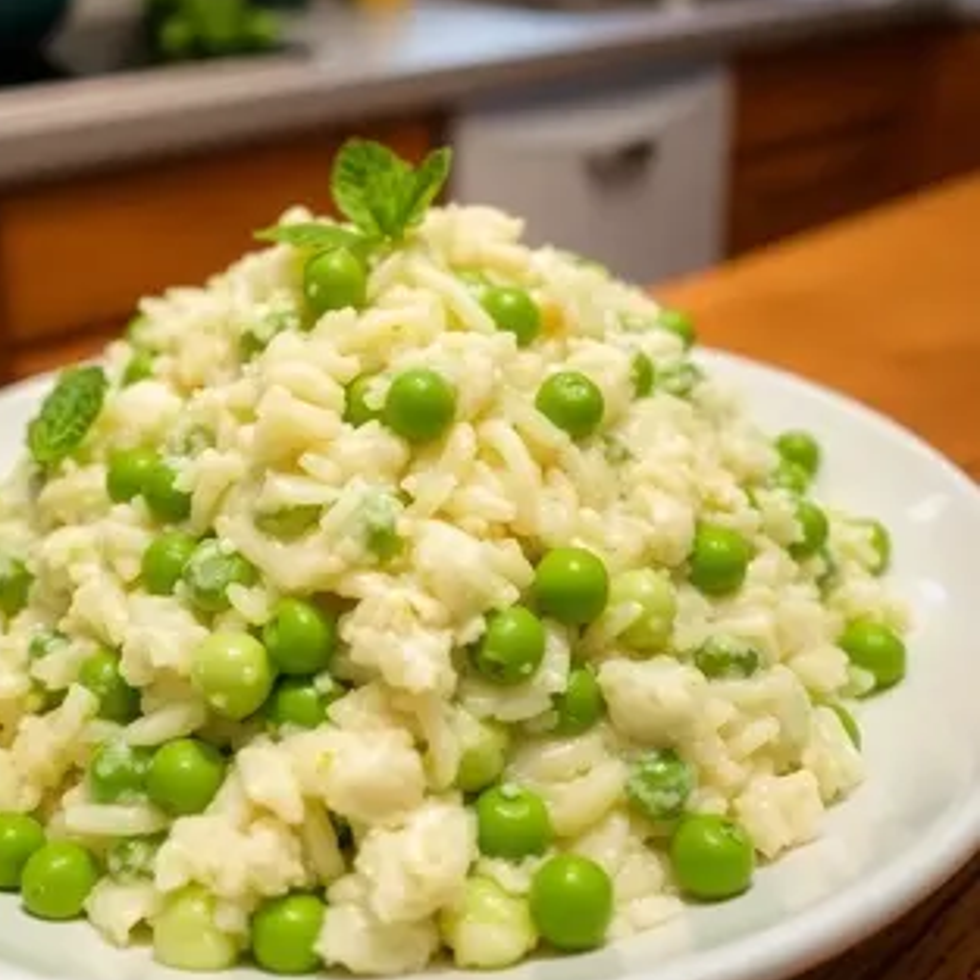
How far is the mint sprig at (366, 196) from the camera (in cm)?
30.6
